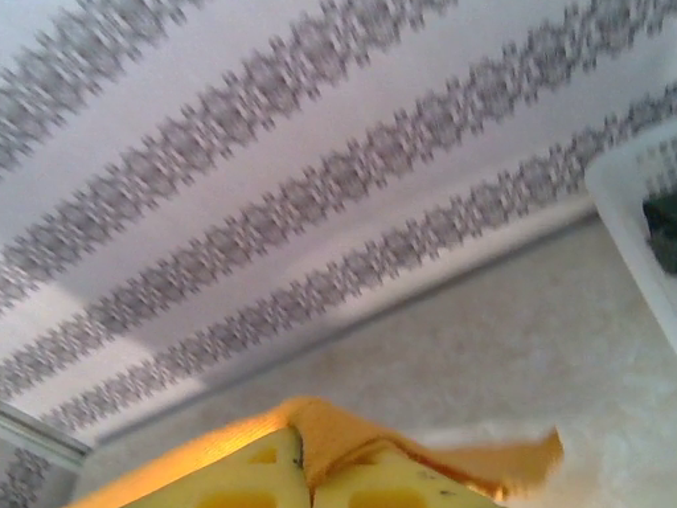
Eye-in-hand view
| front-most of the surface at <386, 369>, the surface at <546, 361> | The surface at <546, 361> |
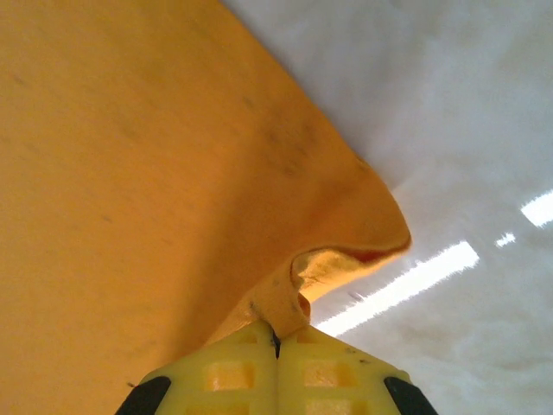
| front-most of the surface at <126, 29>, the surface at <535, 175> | The surface at <535, 175> |
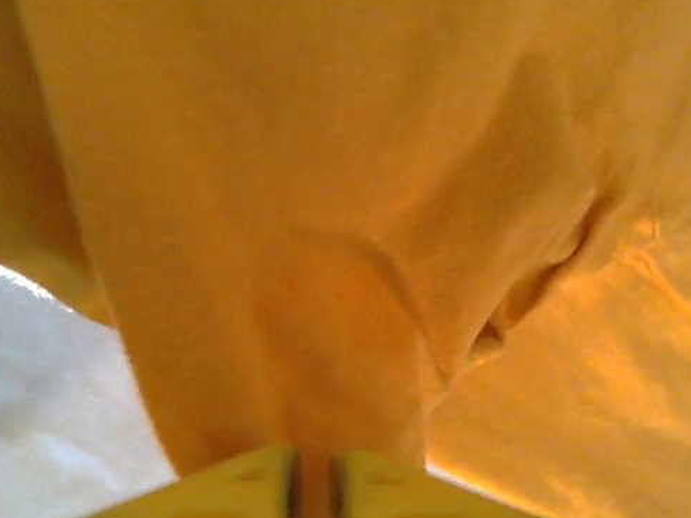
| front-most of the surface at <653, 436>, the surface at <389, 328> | The surface at <389, 328> |
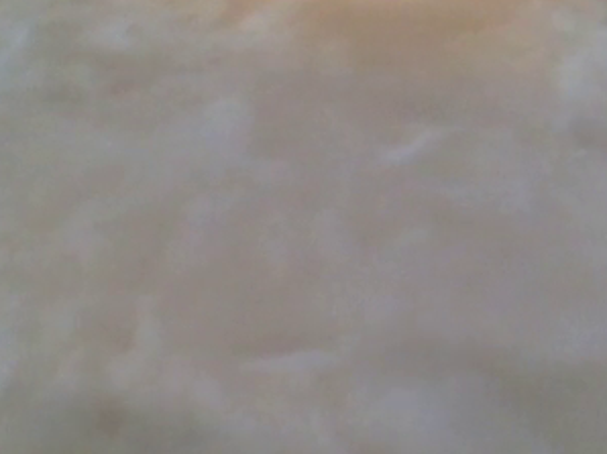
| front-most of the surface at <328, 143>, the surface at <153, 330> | The surface at <153, 330> |
